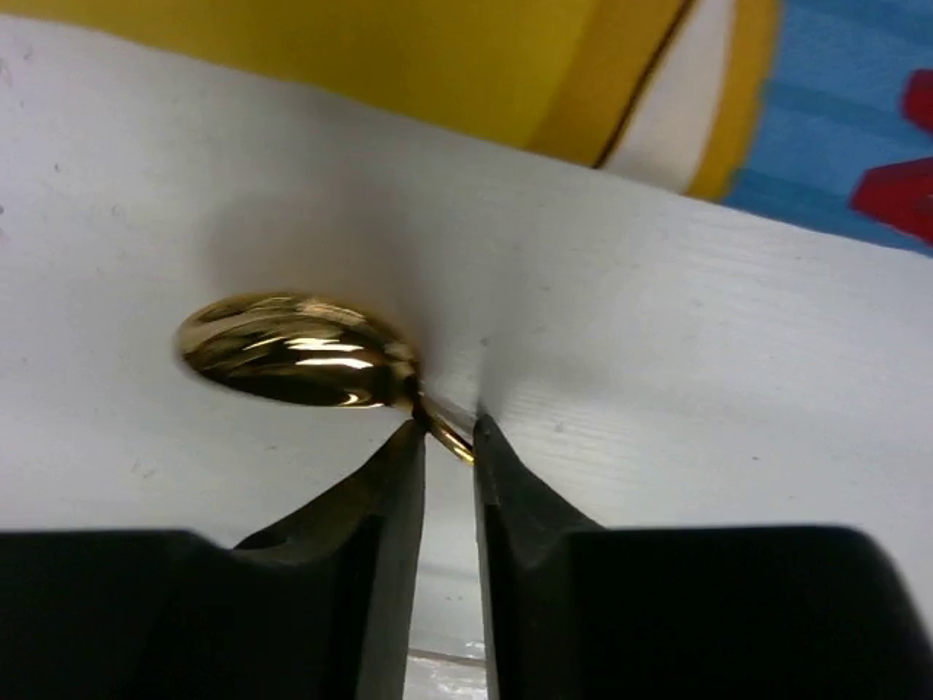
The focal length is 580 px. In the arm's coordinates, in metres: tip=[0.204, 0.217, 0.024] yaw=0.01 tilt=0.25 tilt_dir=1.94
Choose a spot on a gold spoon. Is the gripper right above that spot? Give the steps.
Gold spoon: pixel (286, 346)
Going straight down, the gripper lands at: (449, 425)
Offset right in the picture ≈ -0.035 m
Offset up in the picture ≈ 0.029 m
Picture right, in the arm's axes = (cos(yaw), sin(yaw)) = (cos(0.01), sin(0.01)) = (1.000, 0.010)
Picture up, in the arm's axes = (-sin(yaw), cos(yaw)) = (-0.010, 1.000)
Move = offset right × picture right + offset up × picture up = -0.035 × (1.000, 0.010) + 0.029 × (-0.010, 1.000) = (-0.035, 0.029) m
Target = tip + move = (0.204, 0.217) + (-0.035, 0.029) = (0.169, 0.246) m
Distance to move = √((-0.035)² + 0.029²) = 0.045 m
Lined up (within 0.02 m)? 0.045 ≥ 0.02, so no
